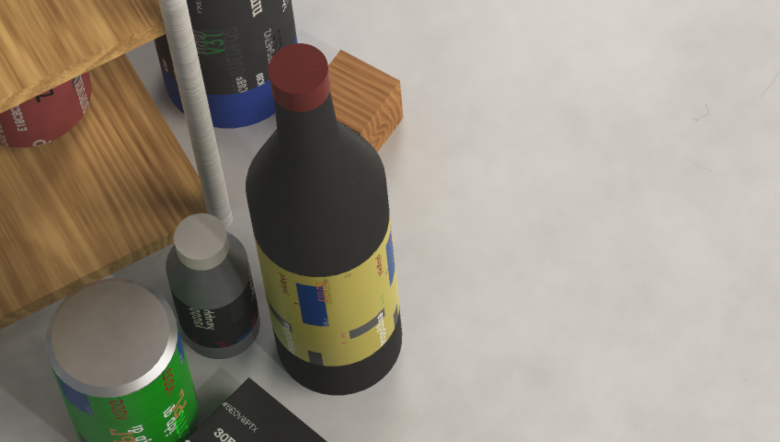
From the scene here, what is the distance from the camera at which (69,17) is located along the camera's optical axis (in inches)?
55.05

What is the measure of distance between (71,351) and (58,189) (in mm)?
190

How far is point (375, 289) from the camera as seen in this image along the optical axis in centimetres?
144.0

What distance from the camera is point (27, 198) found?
1.593 m

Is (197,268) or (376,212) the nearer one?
(376,212)

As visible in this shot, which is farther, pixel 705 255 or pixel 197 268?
pixel 705 255

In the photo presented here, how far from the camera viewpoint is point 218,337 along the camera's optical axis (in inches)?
59.91

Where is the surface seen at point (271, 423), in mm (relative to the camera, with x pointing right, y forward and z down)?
(-68, 1494, 117)

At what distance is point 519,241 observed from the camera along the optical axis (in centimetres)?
157.6

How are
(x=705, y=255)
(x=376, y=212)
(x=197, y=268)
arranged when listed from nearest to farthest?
(x=376, y=212) → (x=197, y=268) → (x=705, y=255)

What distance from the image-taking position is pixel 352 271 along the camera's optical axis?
1.404m

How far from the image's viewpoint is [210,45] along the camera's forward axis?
1.542 metres

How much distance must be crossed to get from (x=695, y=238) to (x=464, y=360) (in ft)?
0.533

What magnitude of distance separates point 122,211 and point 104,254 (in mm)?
31

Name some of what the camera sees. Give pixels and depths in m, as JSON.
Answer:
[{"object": "bottle", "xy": [323, 236], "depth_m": 1.366}]

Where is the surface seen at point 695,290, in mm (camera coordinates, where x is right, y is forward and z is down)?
(184, 1553, 42)

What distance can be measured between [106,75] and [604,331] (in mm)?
358

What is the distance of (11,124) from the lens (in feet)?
5.186
